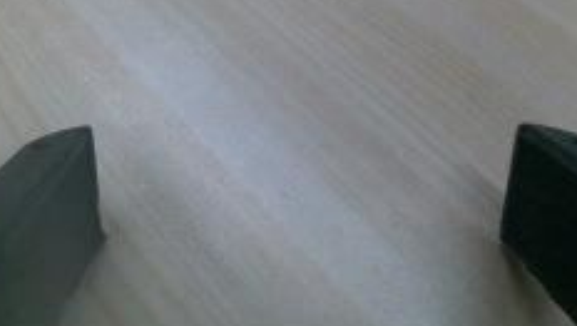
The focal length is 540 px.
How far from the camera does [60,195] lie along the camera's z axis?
0.242 ft

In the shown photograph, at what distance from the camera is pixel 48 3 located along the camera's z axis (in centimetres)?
12.7

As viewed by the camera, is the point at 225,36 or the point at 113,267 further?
the point at 225,36

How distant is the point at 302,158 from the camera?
11.2 centimetres

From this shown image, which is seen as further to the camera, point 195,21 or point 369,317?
point 195,21

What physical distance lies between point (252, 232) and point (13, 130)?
0.06 metres

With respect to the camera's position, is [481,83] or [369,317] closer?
[369,317]

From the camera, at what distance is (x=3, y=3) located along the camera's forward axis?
12.6 centimetres

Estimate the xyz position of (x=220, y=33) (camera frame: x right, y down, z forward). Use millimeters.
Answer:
(-16, -30, 125)

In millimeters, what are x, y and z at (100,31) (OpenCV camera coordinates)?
(-45, -31, 124)

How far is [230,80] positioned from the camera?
0.392 feet

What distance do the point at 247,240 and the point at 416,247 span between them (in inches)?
1.27

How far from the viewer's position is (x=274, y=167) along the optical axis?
0.365 feet

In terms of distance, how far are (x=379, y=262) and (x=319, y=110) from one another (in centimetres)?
3.4

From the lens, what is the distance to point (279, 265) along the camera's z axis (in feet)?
0.34

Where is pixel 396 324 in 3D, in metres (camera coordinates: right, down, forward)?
(0.019, 0.029, 0.100)

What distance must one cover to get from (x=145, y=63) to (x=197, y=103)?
0.02 m

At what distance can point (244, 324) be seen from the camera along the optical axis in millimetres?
99

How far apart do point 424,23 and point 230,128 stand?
2.10 inches

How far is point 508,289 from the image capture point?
0.10 metres

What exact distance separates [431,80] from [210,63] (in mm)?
50
